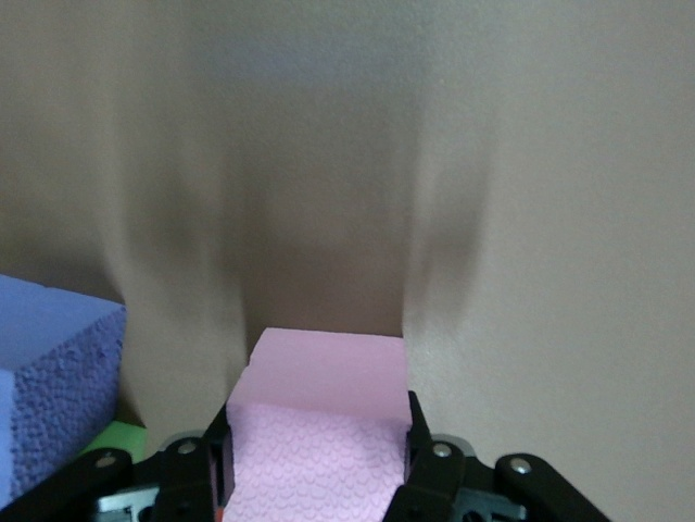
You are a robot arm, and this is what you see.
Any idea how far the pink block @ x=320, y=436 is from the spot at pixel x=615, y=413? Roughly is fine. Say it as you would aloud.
Fourteen centimetres
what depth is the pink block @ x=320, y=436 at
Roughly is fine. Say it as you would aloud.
Thirteen centimetres
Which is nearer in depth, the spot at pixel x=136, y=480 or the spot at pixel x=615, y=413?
The spot at pixel x=136, y=480
